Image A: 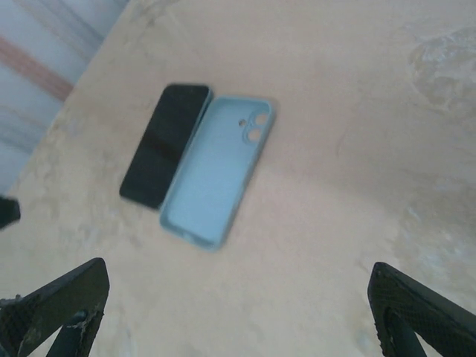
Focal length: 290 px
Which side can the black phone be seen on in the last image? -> left
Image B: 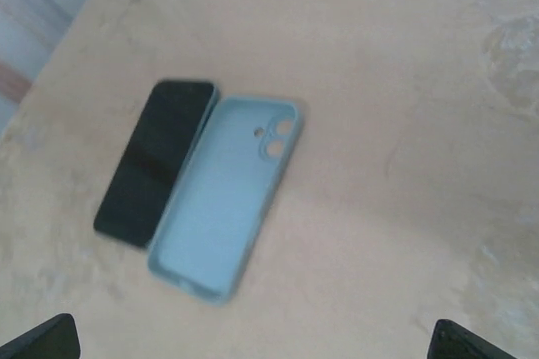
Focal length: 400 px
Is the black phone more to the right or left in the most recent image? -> left
